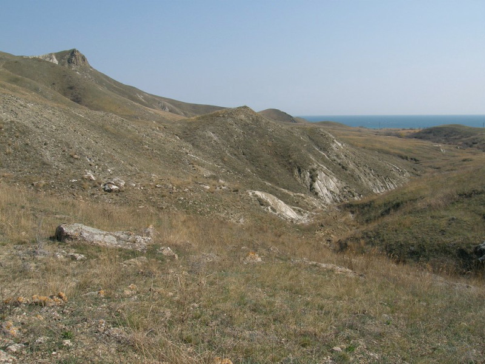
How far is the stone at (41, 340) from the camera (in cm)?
375.2
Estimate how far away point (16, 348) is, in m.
3.527
